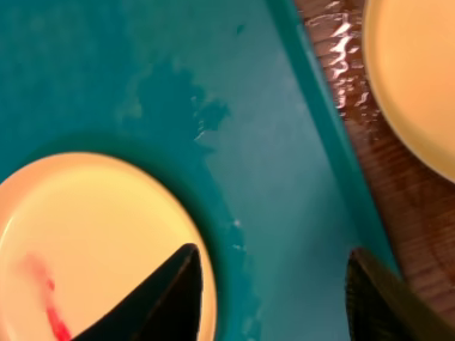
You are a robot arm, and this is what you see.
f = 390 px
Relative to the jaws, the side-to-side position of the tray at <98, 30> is 0.125 m left.
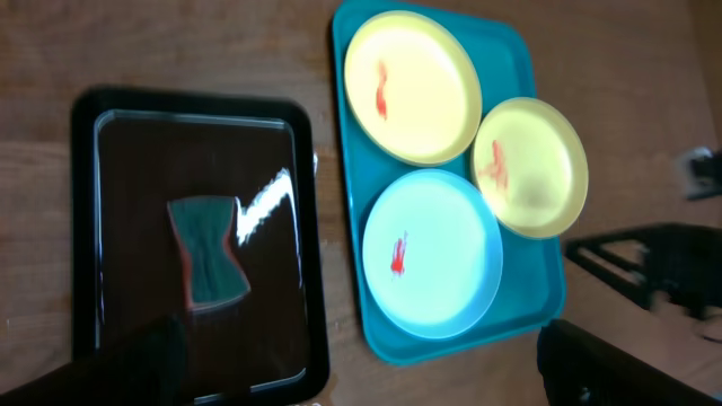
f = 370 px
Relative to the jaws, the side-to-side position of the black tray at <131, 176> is 0.199 m left.
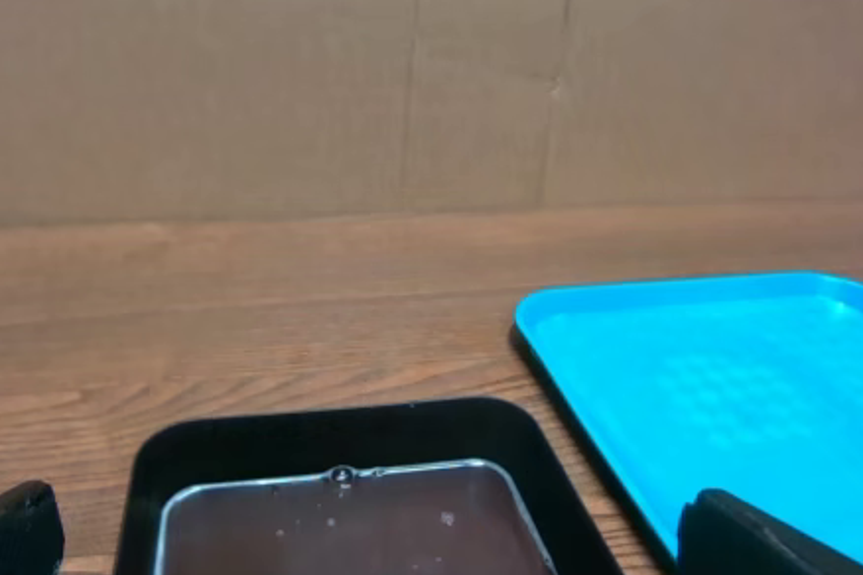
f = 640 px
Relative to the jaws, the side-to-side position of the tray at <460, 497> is 0.044 m right.
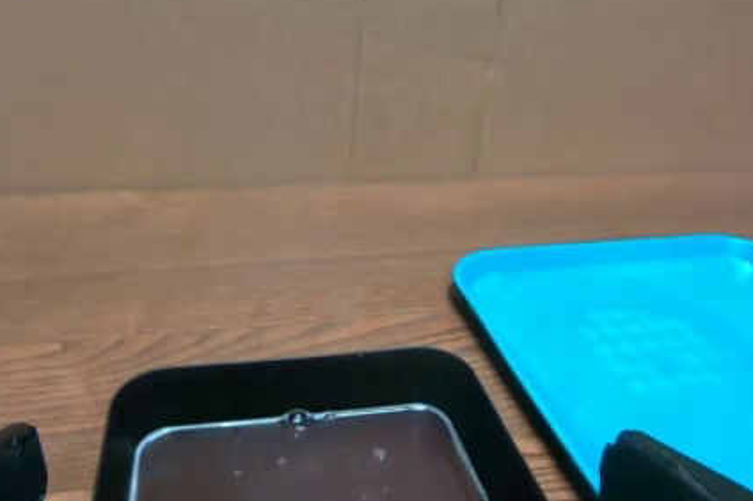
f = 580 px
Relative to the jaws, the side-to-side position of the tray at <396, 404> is 0.042 m right.
